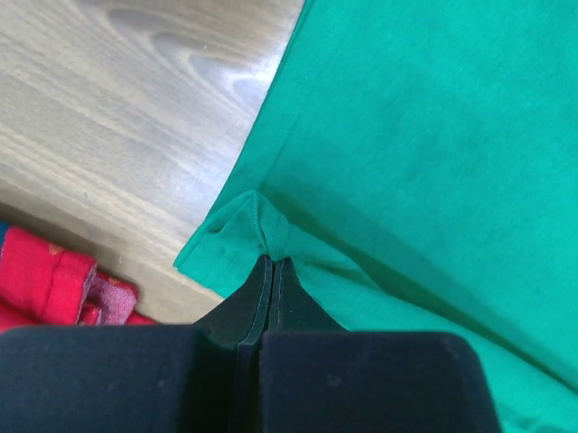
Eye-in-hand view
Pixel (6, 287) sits 0.210 m from the camera.
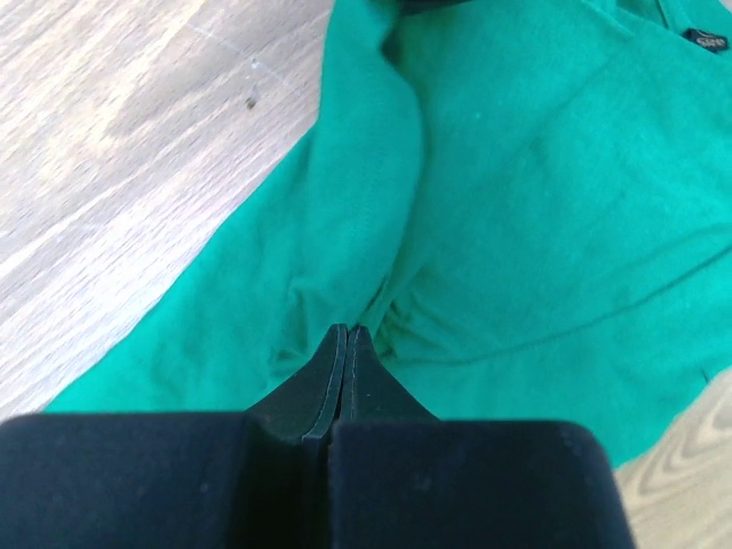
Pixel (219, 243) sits 0.186 m from the camera.
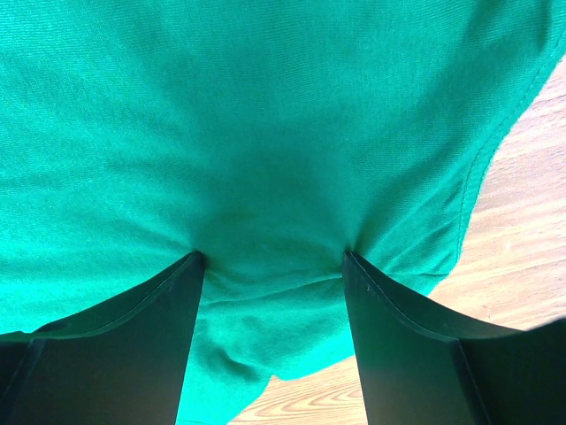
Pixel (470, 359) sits 0.049 m from the camera.
